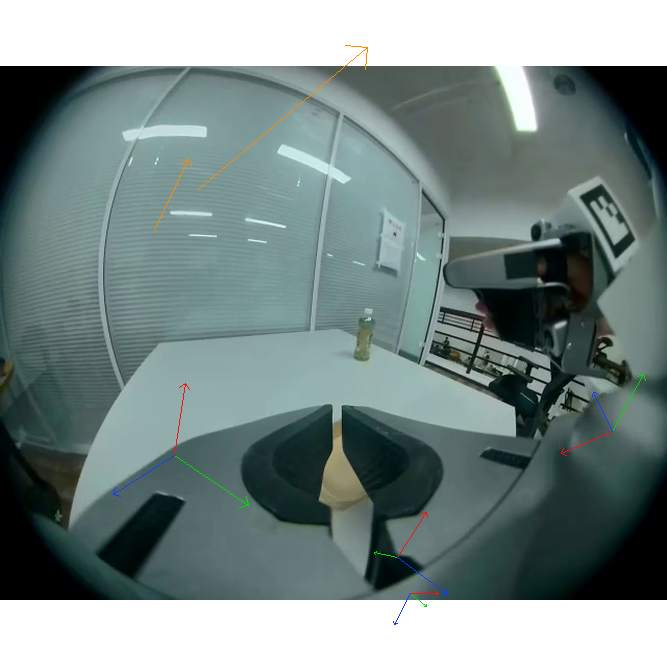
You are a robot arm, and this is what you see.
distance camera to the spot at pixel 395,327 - 1550 mm
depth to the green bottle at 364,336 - 604 mm
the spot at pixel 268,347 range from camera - 644 mm
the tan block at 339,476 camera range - 194 mm
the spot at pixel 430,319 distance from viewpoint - 2142 mm
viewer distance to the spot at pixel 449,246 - 2162 mm
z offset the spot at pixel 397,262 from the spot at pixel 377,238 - 210 mm
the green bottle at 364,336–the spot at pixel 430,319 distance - 2026 mm
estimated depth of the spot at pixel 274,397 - 366 mm
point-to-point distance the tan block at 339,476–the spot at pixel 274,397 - 243 mm
